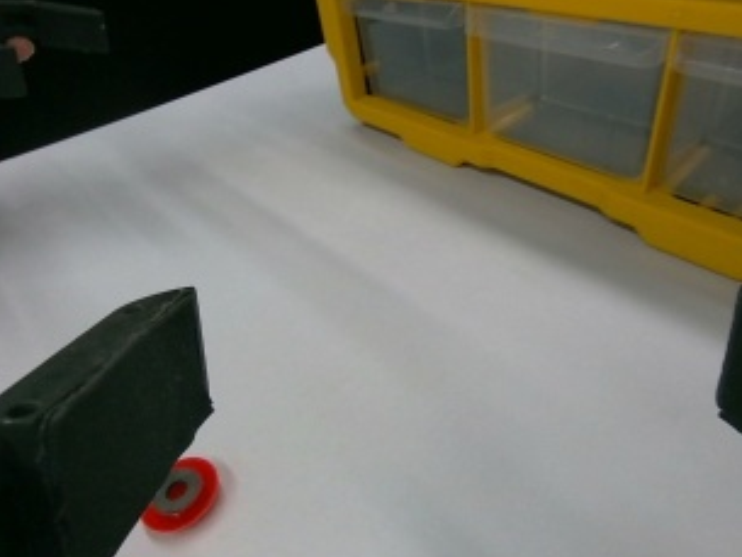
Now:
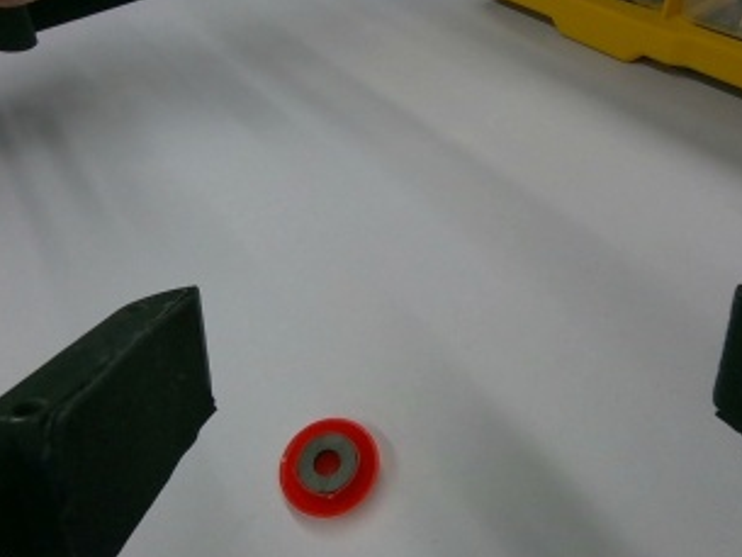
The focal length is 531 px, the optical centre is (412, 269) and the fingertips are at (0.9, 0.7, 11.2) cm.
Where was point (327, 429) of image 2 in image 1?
[179, 465]
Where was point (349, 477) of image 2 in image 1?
[192, 499]
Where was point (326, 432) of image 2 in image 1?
[180, 468]
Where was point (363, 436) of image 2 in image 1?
[209, 468]
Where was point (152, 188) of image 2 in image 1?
[58, 297]
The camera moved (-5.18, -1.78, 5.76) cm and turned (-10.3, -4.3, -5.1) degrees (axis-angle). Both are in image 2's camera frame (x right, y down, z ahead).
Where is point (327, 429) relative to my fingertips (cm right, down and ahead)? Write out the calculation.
Match in image 1: (179, 465)
Lens distortion: small
Without the rotation = (179, 465) rotated by (10.3, 4.3, 5.1) degrees = (223, 340)
Disparity in x = 223 - 327 = -104 px
Pixels from centre = 223 - 412 = -189 px
Depth = (focal length * move right - pixels from centre * move ahead) / disparity = (531 * (-5.18) - (-189) * 5.76) / (-104) = (-2750.58 - (-1088.64)) / (-104) = -1661.94 / (-104) = 16.0 cm
Right of the camera = (x - centre x) * depth / focal length = (327 - 412) * 16.0 / 531 = -2.6 cm
Down from the camera = (y - centre y) * depth / focal length = (429 - 269) * 16.0 / 531 = 4.8 cm
From the fingertips = (right, down, depth) - fingertips = (-2.6, 4.8, 16.0) - (0.9, 0.7, 11.2) = (-3.5, 4.1, 4.8) cm
Between the fingers? no
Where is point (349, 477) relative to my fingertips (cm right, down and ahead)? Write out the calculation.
Match in image 1: (192, 499)
Lens distortion: small
Without the rotation = (192, 499) rotated by (10.3, 4.3, 5.1) degrees = (234, 372)
Disparity in x = 234 - 349 = -115 px
Pixels from centre = 234 - 412 = -178 px
Depth = (focal length * move right - pixels from centre * move ahead) / disparity = (531 * (-5.18) - (-178) * 5.76) / (-115) = (-2750.58 - (-1025.28)) / (-115) = -1725.3 / (-115) = 15.0 cm
Right of the camera = (x - centre x) * depth / focal length = (349 - 412) * 15.0 / 531 = -1.8 cm
Down from the camera = (y - centre y) * depth / focal length = (477 - 269) * 15.0 / 531 = 5.9 cm
From the fingertips = (right, down, depth) - fingertips = (-1.8, 5.9, 15.0) - (0.9, 0.7, 11.2) = (-2.7, 5.2, 3.8) cm
Between the fingers? no
